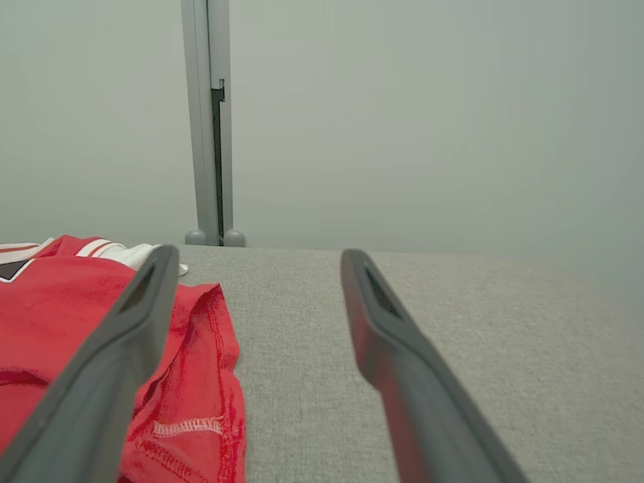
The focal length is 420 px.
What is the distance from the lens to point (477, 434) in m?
0.07

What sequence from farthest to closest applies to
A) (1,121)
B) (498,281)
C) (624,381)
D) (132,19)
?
(1,121)
(132,19)
(498,281)
(624,381)

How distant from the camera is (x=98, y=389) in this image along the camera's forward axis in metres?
0.06

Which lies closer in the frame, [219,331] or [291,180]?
[219,331]

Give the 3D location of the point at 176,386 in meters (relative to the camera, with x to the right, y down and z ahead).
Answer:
(-0.087, 0.087, 0.240)

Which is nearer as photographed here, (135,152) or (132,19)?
(132,19)

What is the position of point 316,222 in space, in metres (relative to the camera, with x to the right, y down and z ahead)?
(-0.010, -0.035, 0.734)

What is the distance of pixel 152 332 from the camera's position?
0.260 ft

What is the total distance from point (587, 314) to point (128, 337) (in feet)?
1.34

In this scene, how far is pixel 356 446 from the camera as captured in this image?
231 millimetres

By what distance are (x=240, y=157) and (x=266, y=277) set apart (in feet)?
1.15

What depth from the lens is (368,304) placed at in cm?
8.9

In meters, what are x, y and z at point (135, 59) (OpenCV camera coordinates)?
(-0.281, -0.278, 0.591)

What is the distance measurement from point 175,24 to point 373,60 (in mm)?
294

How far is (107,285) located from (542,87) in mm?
649

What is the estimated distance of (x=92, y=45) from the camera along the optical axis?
22.73 inches

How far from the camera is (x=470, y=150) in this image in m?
0.68

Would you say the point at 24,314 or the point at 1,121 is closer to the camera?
the point at 24,314

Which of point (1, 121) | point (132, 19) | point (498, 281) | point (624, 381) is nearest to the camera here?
point (624, 381)

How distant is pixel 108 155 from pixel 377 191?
0.46 m

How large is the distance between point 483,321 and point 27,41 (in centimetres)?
72.1

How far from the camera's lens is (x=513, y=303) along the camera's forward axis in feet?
1.25

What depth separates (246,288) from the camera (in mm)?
360
